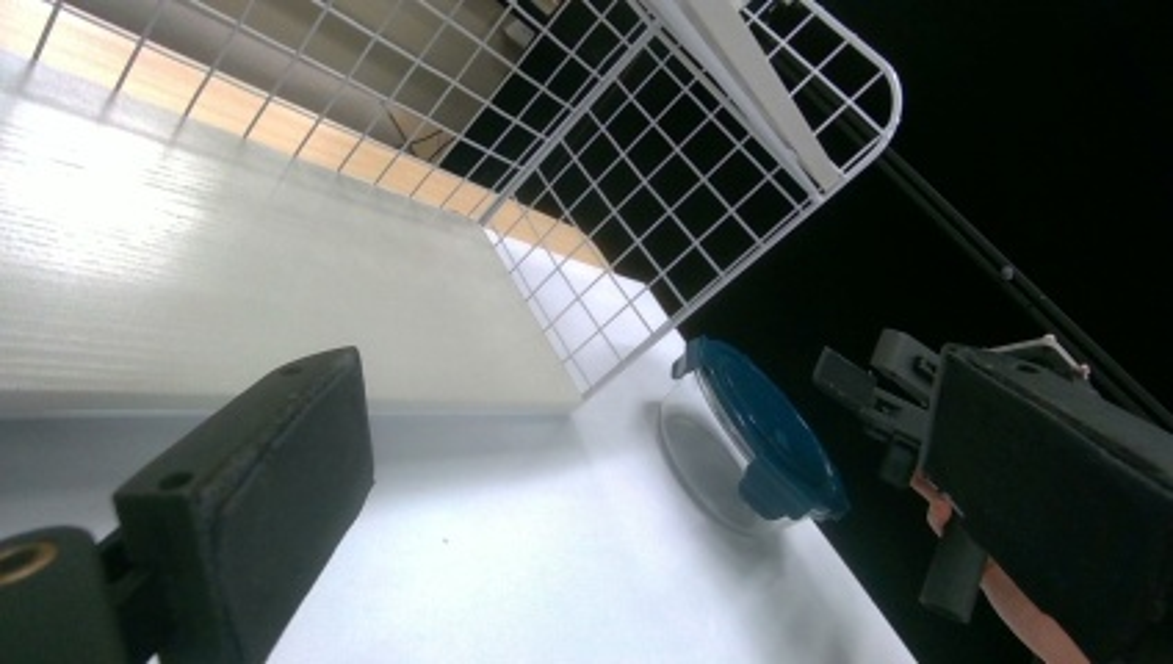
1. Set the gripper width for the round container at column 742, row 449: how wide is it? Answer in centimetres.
To fit around the round container at column 742, row 449, the fingers should spread 13.2 cm.
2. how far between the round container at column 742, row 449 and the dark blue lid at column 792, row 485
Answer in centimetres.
The straight-line distance between the round container at column 742, row 449 and the dark blue lid at column 792, row 485 is 3.9 cm.
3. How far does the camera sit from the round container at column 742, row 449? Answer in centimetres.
The z-distance from the camera to the round container at column 742, row 449 is 38.9 cm.
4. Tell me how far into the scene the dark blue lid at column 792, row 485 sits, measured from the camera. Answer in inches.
Along the camera's viewing axis, the dark blue lid at column 792, row 485 is 15.2 in out.
